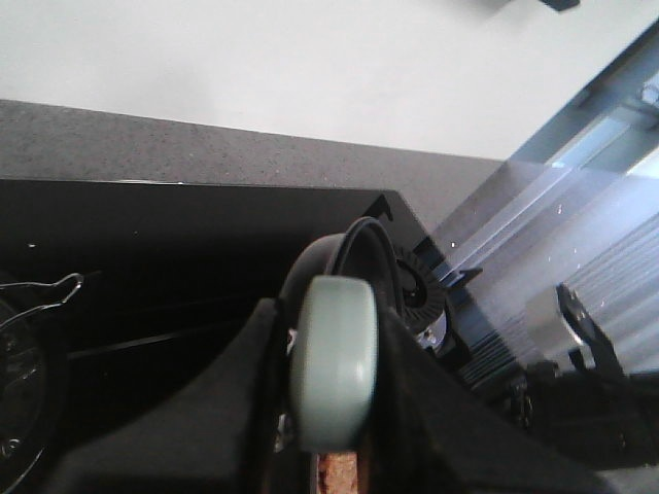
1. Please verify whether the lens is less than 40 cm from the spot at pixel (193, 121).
No
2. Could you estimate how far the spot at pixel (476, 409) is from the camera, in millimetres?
Around 78 mm
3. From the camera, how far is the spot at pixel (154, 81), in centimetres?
Around 53.6 cm
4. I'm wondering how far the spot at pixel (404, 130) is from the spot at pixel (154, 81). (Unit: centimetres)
Around 42.6 cm
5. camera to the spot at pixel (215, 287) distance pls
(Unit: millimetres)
Around 454 mm
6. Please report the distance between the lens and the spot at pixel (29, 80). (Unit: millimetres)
Around 474 mm
